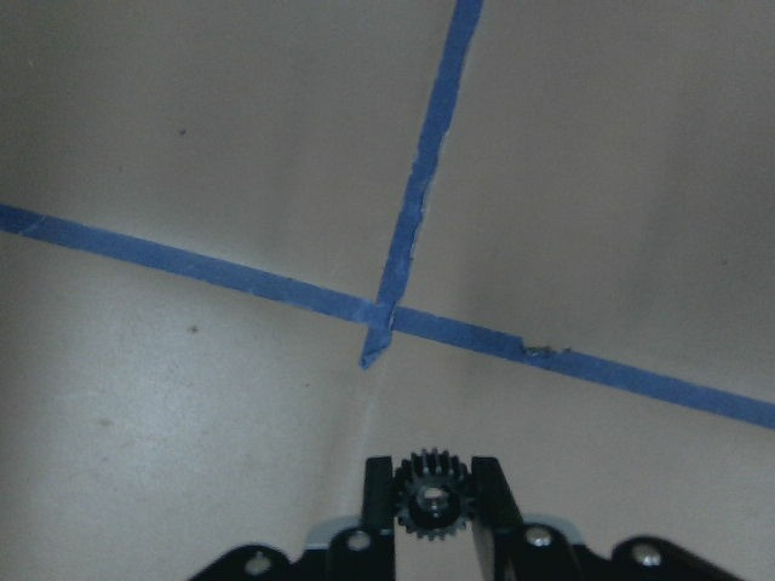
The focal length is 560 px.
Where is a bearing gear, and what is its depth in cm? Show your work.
Position in the image: (434, 501)
Opposite edges: (432, 449), (435, 537)
Size in pixels = √((435 - 432)² + (537 - 449)²) = 88 px
Real size ≈ 2.3 cm
Depth = focal length × real size / size in pixels = 560 × 2.3 / 88 = 14.6 cm
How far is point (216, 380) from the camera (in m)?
0.217
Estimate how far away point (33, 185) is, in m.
0.211
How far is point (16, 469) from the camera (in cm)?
21.9
